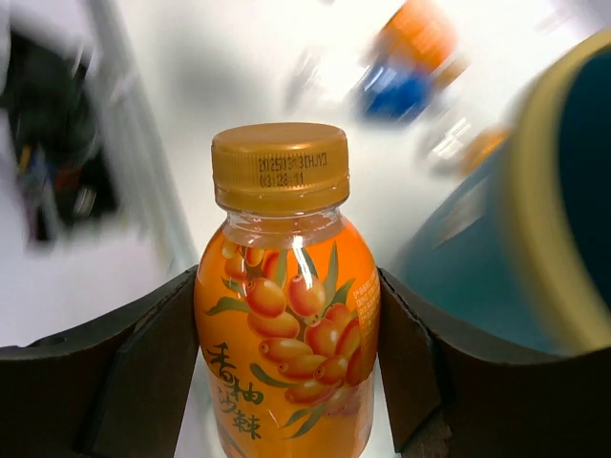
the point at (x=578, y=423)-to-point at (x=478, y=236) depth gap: 20.0 centimeters.
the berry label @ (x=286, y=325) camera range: 10.3 centimeters.
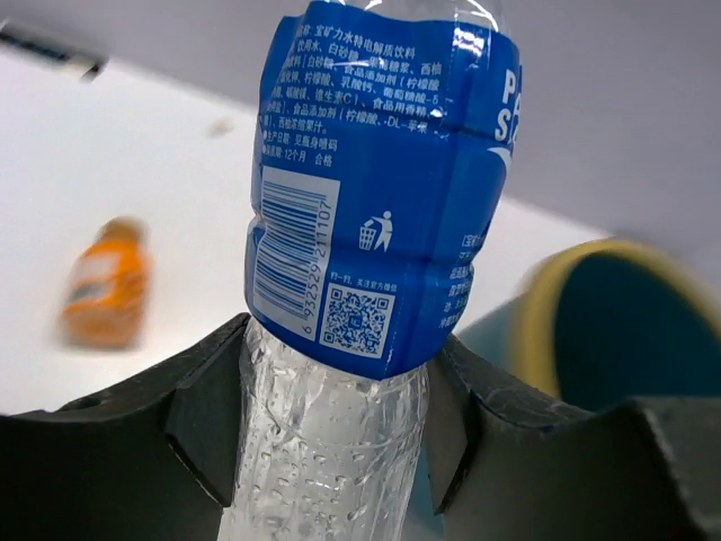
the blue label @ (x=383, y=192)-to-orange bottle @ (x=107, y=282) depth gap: 30.8 centimeters.
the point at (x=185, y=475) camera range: 7.3 centimeters.
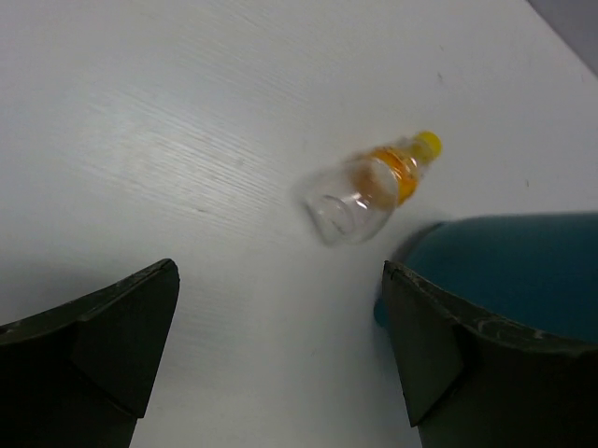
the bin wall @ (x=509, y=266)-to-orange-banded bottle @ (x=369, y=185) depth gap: 4.2 centimeters.
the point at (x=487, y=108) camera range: 44.6 centimeters.
